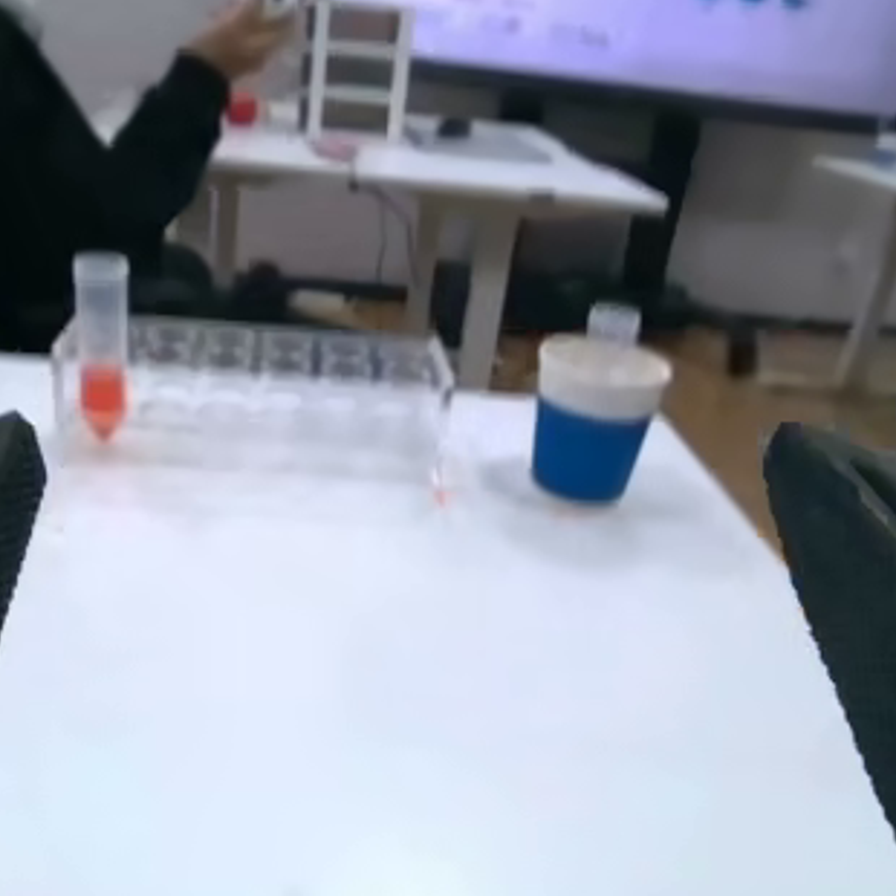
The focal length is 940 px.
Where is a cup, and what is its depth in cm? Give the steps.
Pixel: (608, 377)
Edge pixels: (579, 502), (610, 343)
Span in the image = sqrt((610 - 579)^2 + (502 - 343)^2) = 162 px
True span ≈ 10.0 cm
Depth = focal length * true span / span in the image = 940 * 10.0 / 162 = 58.0 cm
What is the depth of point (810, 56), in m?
2.89
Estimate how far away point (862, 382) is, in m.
3.01
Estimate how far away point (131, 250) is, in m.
1.08
